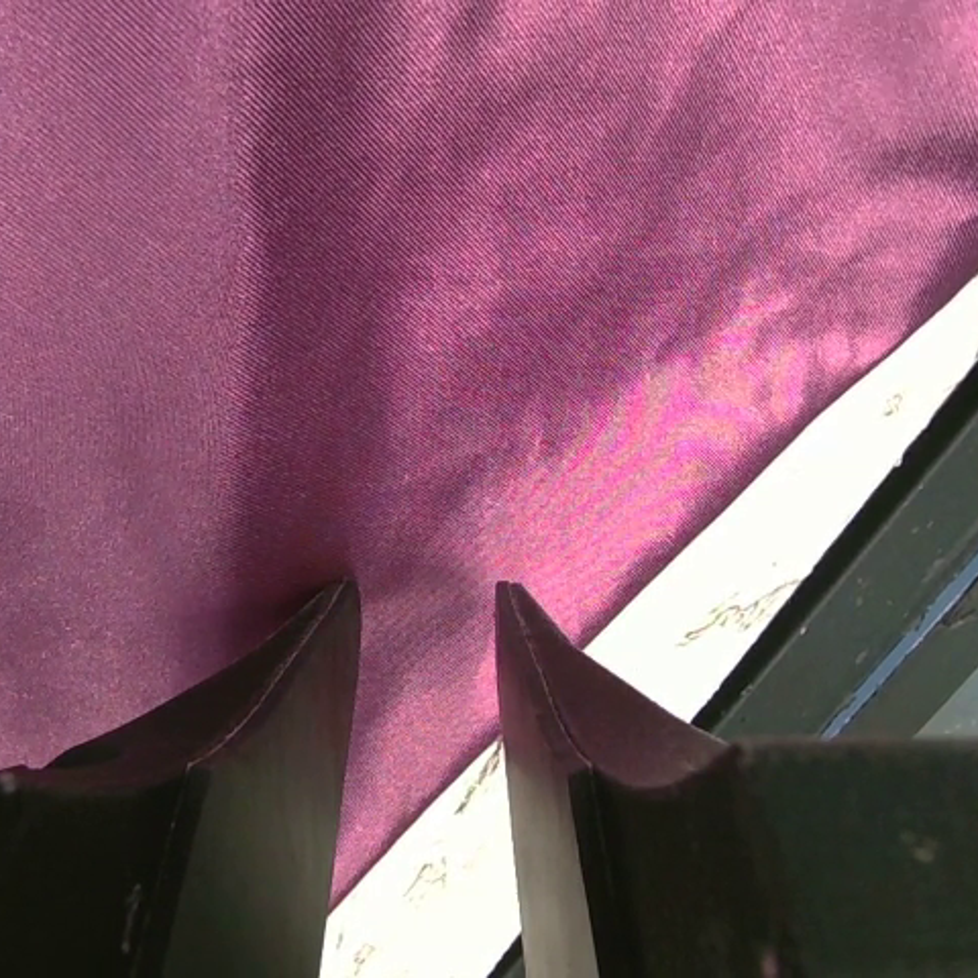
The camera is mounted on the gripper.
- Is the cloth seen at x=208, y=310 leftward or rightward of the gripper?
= left
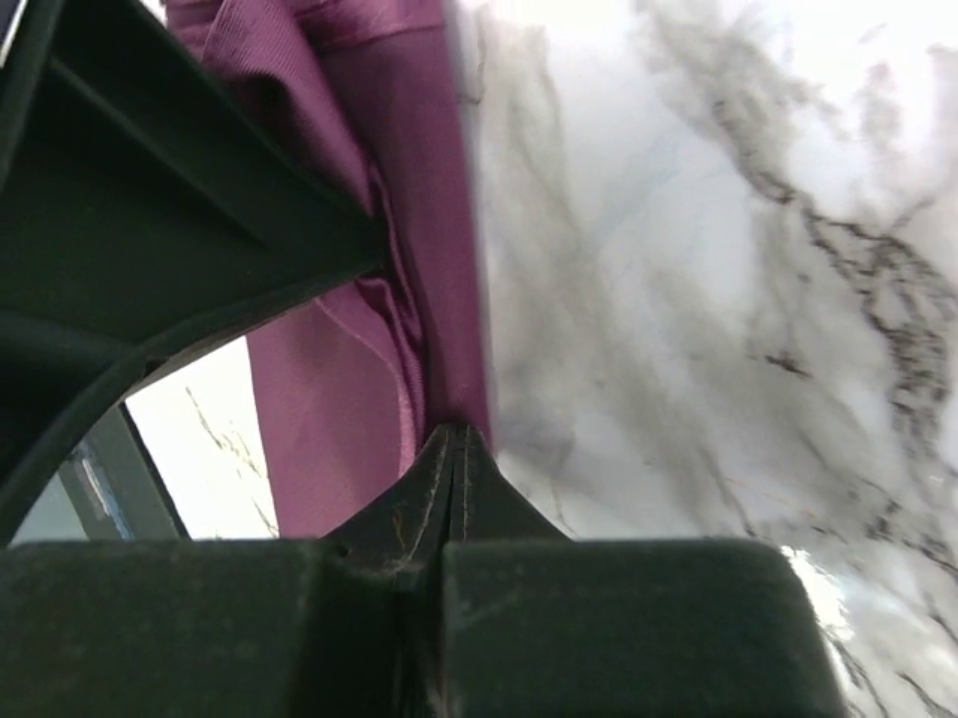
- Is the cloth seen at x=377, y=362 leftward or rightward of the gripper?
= left
